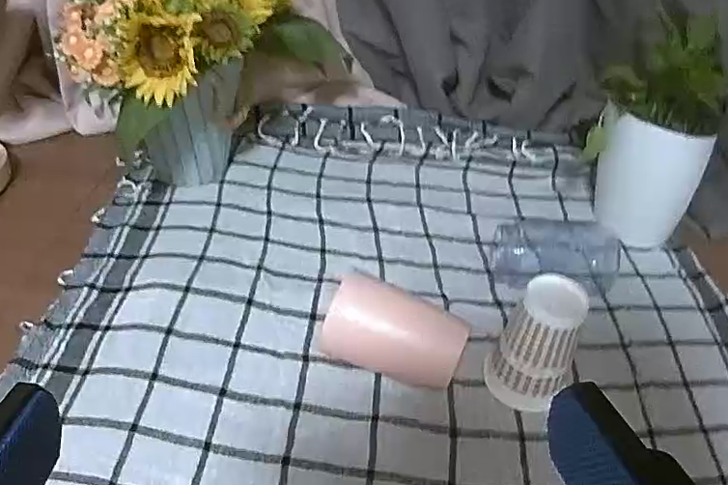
Operator: Were the white potted plant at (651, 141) exchanged with an item placed at the very middle of the picture, in which direction, right or left, would the white potted plant be carried?
Robot: left
Operator: With the origin at the white paper cup at (528, 367) and x increasing to the right in the image, is the white potted plant's x coordinate positive or negative?
Robot: positive
Operator: With y measured upward from the image's bottom edge, is the y of the pink cup at (378, 328) greater than the y of the white potted plant?
Robot: no
Operator: Printing this photo line by line beginning at the top, would the pink cup at (378, 328) start printing earlier than the white potted plant?
Robot: no
Operator: After a left-right flip of the picture, where would the white paper cup at (528, 367) sit relative to the pink cup at (378, 328): right or left?
Robot: left
